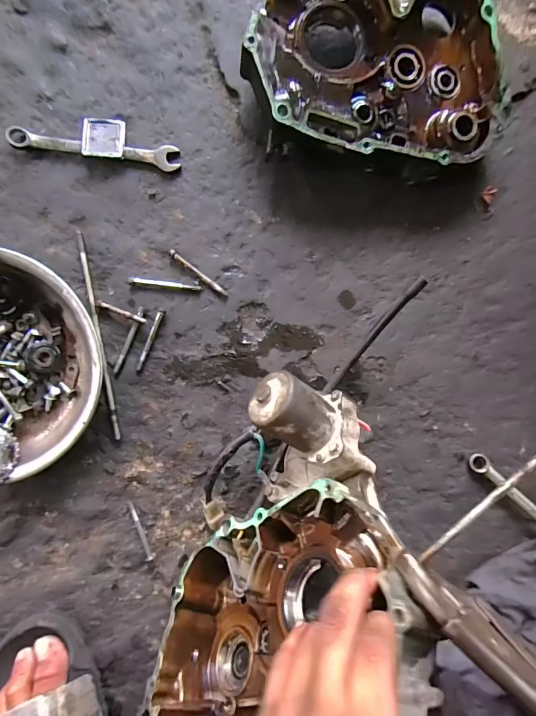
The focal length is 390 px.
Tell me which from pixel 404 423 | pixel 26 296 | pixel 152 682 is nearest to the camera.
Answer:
pixel 152 682

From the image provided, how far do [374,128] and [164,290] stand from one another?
24.5 cm

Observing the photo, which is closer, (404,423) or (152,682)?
(152,682)

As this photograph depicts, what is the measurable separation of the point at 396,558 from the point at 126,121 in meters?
0.45

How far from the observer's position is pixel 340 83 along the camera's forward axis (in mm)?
340

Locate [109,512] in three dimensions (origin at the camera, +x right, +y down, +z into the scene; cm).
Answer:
(-15.9, 15.5, 39.2)

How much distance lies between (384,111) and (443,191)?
0.348 ft

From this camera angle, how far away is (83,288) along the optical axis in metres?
0.39

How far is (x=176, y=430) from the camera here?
0.40 m

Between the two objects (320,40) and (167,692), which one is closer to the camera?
(167,692)

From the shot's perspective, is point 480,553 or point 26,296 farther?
point 480,553

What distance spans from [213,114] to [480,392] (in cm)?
39.8

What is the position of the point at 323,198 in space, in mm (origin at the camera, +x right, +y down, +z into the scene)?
(56, -162, 398)

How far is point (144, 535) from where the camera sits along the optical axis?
397 millimetres

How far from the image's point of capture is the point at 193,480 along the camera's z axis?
0.40 metres

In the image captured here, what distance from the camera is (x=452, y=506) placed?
42.0 cm

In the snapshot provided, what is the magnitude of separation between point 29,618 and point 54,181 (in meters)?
0.42

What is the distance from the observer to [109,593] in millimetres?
391

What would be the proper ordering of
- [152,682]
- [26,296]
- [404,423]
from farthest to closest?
[404,423]
[26,296]
[152,682]

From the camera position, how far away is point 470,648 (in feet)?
0.69

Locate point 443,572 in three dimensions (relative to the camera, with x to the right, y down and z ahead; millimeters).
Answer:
(186, 226, 413)

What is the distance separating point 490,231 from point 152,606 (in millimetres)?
520

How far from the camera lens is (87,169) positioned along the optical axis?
38.4 centimetres
